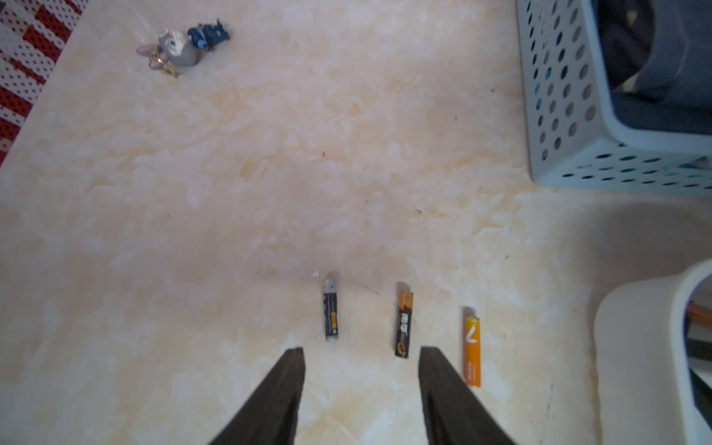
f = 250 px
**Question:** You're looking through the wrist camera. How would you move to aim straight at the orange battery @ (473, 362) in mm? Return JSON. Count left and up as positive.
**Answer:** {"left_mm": -80, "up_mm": -76}

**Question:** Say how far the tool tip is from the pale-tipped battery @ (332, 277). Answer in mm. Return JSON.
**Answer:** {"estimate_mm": 112}

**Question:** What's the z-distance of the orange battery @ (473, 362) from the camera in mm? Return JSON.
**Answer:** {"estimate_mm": 176}

